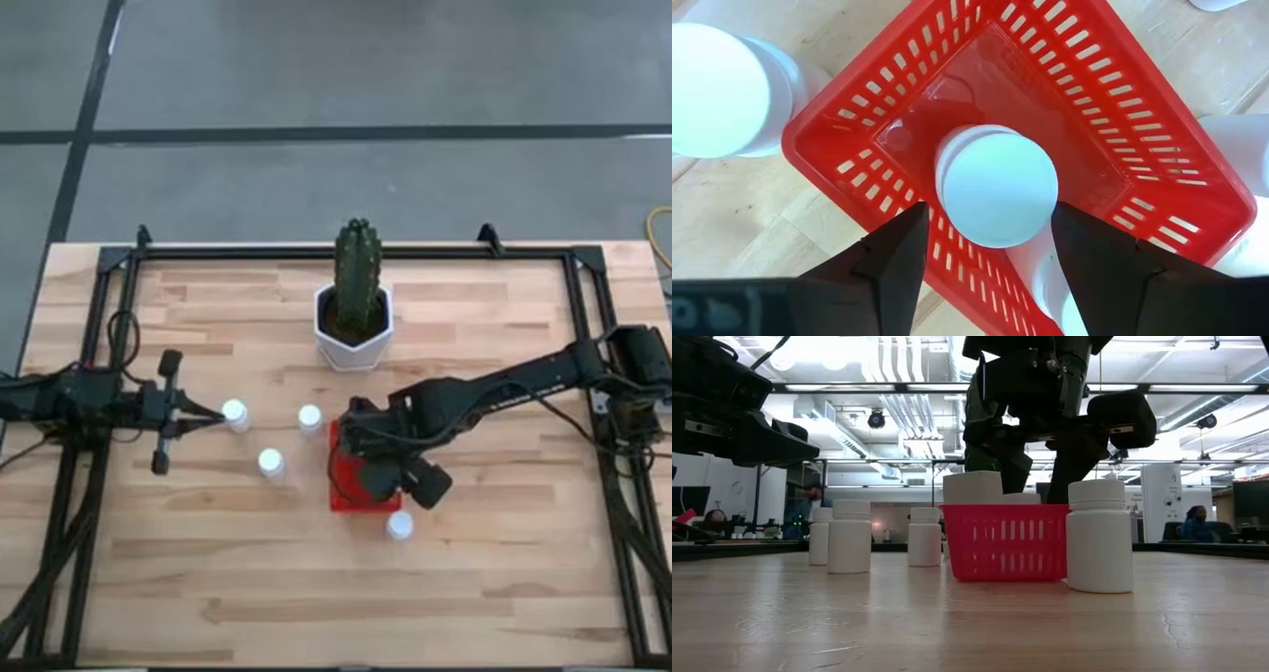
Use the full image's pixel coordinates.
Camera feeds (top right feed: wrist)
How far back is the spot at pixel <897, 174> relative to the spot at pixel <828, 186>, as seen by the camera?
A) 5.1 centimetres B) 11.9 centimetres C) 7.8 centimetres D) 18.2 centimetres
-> A
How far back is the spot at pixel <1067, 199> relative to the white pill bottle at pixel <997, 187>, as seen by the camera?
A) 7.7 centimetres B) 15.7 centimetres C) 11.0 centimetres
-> A
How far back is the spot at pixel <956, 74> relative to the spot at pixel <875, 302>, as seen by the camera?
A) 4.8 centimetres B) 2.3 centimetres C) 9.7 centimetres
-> C
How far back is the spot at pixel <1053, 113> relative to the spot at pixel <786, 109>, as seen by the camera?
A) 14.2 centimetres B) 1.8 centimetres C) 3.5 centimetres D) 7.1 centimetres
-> D
